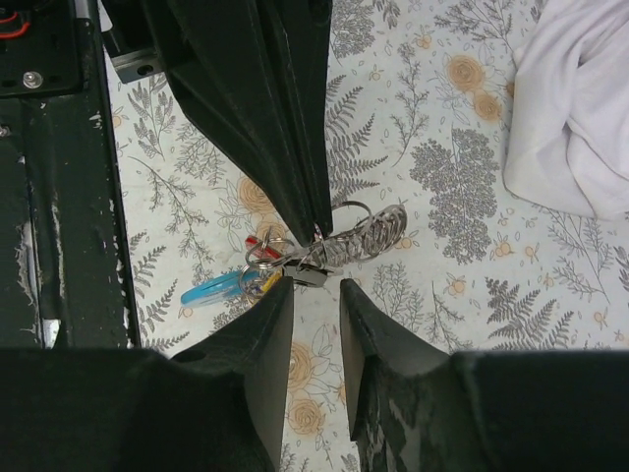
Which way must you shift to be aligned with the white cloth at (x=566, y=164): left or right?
Looks like right.
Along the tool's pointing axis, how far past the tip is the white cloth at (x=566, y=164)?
Around 0.211 m forward.
